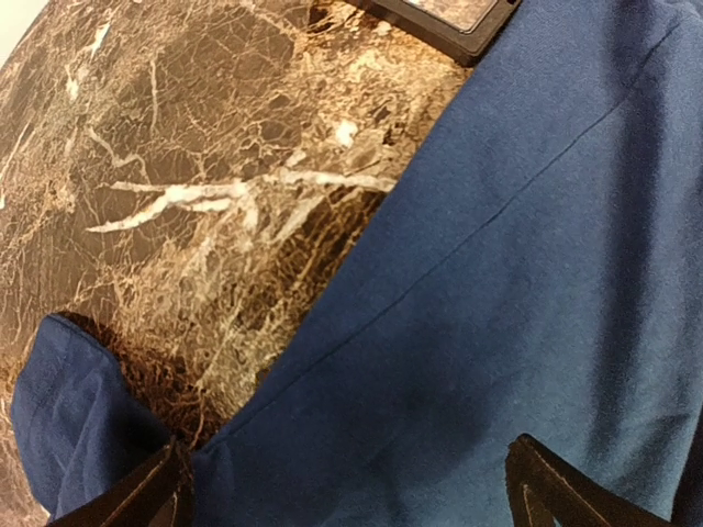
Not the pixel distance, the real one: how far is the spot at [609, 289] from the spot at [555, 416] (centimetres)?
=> Approx. 4.4 centimetres
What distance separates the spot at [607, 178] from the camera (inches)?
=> Approx. 3.8 inches
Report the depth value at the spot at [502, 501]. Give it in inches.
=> Approx. 4.0 inches
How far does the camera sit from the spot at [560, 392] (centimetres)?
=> Approx. 10.0 centimetres
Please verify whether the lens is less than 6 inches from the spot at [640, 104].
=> Yes
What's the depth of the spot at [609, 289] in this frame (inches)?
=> Approx. 3.8 inches
